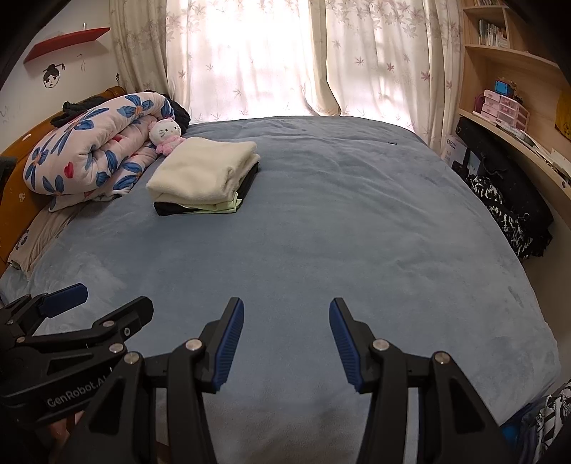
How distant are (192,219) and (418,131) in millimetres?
1331

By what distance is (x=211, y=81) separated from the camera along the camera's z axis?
3.322ft

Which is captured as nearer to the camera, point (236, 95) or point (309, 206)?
point (309, 206)

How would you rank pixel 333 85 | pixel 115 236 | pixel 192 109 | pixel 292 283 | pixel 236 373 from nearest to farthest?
pixel 236 373 < pixel 292 283 < pixel 115 236 < pixel 333 85 < pixel 192 109

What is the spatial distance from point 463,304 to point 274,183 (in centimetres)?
56.2

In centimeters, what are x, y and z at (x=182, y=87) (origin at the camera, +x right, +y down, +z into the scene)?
(-67.6, -103.4, 103.1)

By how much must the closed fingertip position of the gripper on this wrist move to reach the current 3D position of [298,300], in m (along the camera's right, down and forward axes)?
(0.019, 0.053, 0.219)

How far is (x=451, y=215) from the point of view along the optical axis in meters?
0.490

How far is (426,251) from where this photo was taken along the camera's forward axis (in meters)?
0.408

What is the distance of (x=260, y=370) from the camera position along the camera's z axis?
0.888 feet

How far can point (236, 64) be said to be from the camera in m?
0.954

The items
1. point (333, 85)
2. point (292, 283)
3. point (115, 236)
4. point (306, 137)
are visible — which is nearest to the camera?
point (292, 283)

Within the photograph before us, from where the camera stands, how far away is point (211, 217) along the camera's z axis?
52.1 centimetres

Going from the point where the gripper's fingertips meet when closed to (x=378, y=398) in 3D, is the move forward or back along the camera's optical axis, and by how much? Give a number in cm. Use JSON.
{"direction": "back", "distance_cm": 7.7}

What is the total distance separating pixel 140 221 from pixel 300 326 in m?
0.539

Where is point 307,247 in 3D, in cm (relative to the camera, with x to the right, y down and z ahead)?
(4.2, 0.3, 43.4)

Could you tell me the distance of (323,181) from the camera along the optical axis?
60.9cm

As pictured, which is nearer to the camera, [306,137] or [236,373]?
[236,373]

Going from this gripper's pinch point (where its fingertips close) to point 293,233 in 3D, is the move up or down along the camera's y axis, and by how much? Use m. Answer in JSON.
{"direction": "up", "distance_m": 0.063}

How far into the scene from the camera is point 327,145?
79.8 centimetres

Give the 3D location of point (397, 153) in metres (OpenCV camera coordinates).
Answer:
(0.454, -0.376, 0.753)

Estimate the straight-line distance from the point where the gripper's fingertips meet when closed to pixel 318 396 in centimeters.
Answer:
20.3

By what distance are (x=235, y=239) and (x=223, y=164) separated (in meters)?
0.266

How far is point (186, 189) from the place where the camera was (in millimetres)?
522

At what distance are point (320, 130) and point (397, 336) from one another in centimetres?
95.0

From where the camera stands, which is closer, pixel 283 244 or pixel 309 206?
pixel 283 244

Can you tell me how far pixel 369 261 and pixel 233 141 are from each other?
81.8 cm
